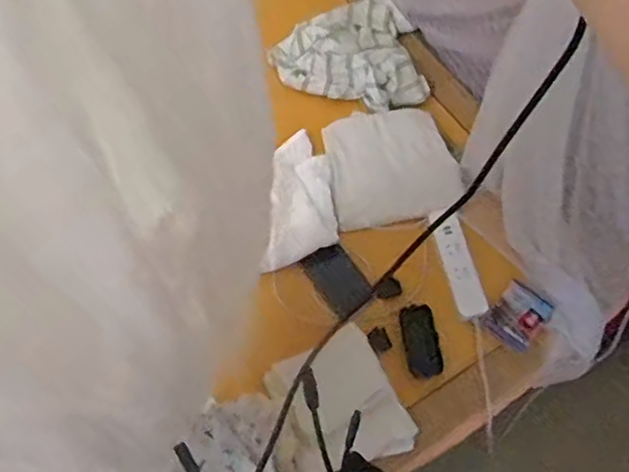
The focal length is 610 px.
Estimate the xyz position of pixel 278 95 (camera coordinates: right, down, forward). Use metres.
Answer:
(-0.067, -0.265, 1.154)

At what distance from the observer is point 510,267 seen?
3.216 feet

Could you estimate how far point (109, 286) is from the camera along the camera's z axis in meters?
0.345

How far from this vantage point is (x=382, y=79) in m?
1.082

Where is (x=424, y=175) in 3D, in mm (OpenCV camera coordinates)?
(187, -103, 1046)

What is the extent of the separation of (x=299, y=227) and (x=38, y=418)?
2.233 ft

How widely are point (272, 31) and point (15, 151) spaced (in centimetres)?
119.1

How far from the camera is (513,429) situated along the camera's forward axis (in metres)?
0.889

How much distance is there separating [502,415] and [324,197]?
44.0cm

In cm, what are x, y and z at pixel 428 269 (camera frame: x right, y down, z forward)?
(17.8, 5.2, 96.6)

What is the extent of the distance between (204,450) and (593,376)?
562 mm

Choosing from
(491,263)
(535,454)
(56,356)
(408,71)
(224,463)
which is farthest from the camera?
(408,71)

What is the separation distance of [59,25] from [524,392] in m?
0.836

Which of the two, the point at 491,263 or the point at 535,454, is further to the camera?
the point at 491,263

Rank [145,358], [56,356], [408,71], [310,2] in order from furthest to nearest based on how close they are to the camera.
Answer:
[310,2], [408,71], [145,358], [56,356]

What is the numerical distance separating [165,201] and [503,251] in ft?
2.415

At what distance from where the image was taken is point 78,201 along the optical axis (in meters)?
0.291

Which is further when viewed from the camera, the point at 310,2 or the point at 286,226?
the point at 310,2

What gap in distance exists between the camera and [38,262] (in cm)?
28.4

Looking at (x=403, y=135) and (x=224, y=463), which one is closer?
(x=224, y=463)

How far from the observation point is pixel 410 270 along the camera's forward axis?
3.191ft

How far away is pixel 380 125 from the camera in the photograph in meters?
1.075

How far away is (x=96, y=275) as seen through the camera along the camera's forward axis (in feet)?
1.082
